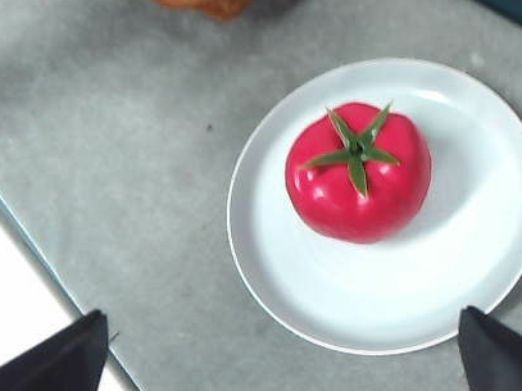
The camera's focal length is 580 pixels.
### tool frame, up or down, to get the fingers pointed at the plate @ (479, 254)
down

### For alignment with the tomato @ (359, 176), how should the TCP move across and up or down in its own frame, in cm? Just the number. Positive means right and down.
+3.9, +3.0

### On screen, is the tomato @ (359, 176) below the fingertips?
Nope.

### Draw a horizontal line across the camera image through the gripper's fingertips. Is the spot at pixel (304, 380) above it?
Nope.

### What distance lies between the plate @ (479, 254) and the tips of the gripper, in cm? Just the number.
22.9

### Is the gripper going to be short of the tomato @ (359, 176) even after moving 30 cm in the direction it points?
Nope.

